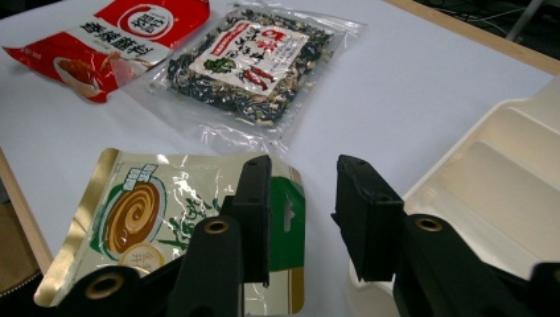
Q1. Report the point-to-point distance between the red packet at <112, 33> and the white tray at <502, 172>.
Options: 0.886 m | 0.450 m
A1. 0.450 m

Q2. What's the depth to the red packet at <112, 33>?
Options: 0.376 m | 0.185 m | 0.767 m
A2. 0.376 m

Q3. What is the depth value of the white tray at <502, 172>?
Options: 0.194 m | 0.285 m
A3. 0.194 m

